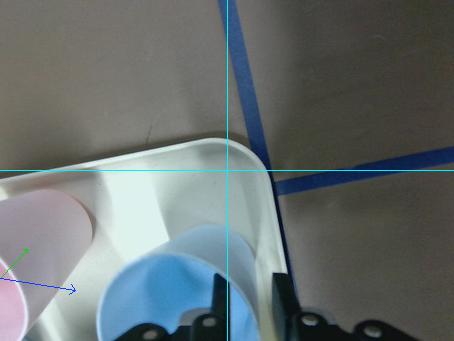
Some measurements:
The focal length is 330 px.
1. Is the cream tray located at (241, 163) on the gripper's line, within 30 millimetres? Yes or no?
no
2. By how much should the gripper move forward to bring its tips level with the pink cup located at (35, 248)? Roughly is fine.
approx. 15 millimetres
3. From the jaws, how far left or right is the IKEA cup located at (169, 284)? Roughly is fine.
48 millimetres to the left
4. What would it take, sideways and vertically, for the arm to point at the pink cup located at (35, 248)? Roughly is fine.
115 millimetres to the left; 16 millimetres up
